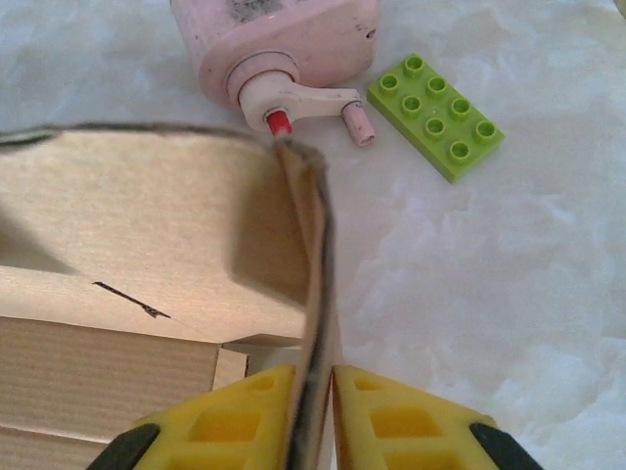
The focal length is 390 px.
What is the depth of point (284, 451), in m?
0.061
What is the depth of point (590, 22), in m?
0.200
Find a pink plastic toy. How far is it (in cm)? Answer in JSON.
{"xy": [264, 54], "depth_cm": 15.9}
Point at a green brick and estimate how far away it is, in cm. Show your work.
Pixel: (435, 117)
Opposite edges: (389, 70), (480, 161)
Span in pixels = √((480 - 389)² + (161 - 70)²) = 129 px
Physical span ≈ 6.3 cm
Depth = focal length · physical span / span in pixels = 390 · 6.3 / 129 = 19.0 cm
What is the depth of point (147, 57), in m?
0.221
